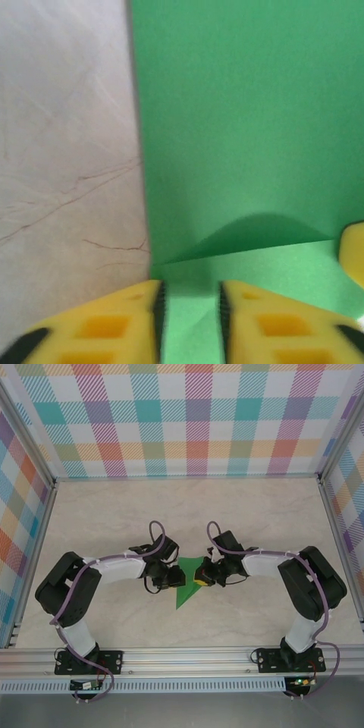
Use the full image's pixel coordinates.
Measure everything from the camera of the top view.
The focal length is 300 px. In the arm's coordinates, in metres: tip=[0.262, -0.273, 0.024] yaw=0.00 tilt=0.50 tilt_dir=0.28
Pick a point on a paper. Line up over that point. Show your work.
Paper: pixel (269, 114)
Where the gripper would land: (184, 286)
Offset right in the picture ≈ 0.026 m
Offset up in the picture ≈ 0.054 m
Picture right, in the arm's axes = (cos(yaw), sin(yaw)) = (cos(0.00), sin(0.00)) = (1.000, 0.000)
Picture up, in the arm's axes = (-sin(yaw), cos(yaw)) = (0.000, 1.000)
Move = offset right × picture right + offset up × picture up = 0.026 × (1.000, 0.000) + 0.054 × (0.000, 1.000) = (0.026, 0.054) m
Goal = tip + move = (0.262, -0.273) + (0.026, 0.054) = (0.288, -0.219) m
Distance to move = √(0.026² + 0.054²) = 0.060 m
Already lined up (within 0.02 m)? 0.060 ≥ 0.02, so no
